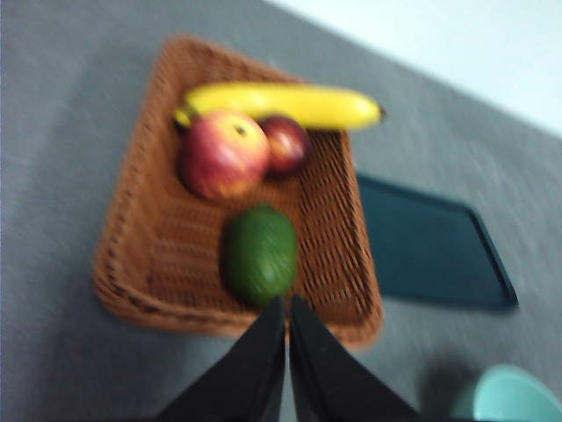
How far into the scene is the dark green avocado at (260,253), counting from the camera? In inches, please. Around 10.9 inches.
Checking: how far is the yellow banana at (282,104) from my camera right now? In inches, please. Around 15.0 inches.
Let me check the distance from the brown wicker basket at (140,265) to the yellow banana at (282,104). In inches, please. 7.9 inches
